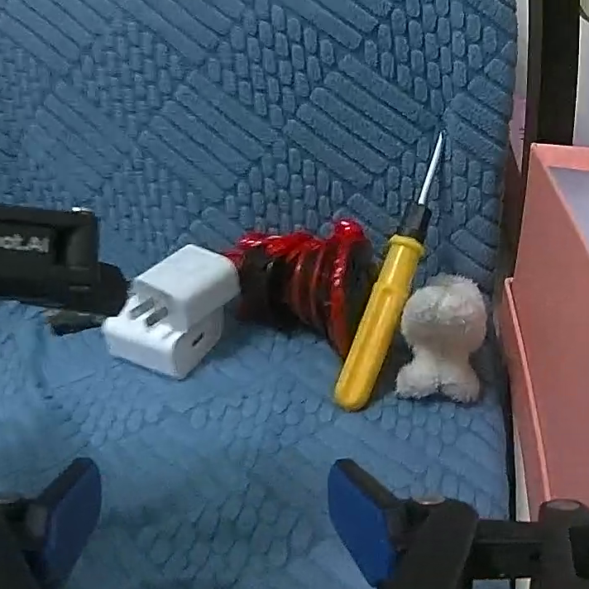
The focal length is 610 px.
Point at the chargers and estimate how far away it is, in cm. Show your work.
Position in the image: (172, 308)
Opposite edges: (139, 366), (213, 252)
Size in pixels = sqrt((213 - 139)^2 + (366 - 252)^2) = 136 px
Actual size ≈ 8.0 cm
Depth = focal length * actual size / size in pixels = 610 * 8.0 / 136 = 35.9 cm
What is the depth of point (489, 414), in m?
0.299
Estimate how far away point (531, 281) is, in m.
0.273
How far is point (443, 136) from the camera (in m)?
0.329
